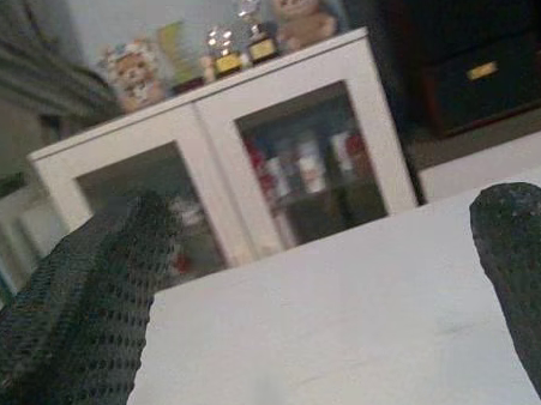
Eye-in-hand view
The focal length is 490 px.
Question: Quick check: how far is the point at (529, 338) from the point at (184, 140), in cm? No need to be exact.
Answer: Close to 92 centimeters.

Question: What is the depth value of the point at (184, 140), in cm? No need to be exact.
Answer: Estimated at 96 centimeters.

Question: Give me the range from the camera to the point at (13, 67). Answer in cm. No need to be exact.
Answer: Estimated at 115 centimeters.

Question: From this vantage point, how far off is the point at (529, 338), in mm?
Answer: Maybe 85 millimeters.

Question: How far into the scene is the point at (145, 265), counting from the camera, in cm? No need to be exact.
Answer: 9 centimeters or so.

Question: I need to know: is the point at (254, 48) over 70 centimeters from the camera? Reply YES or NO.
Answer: YES

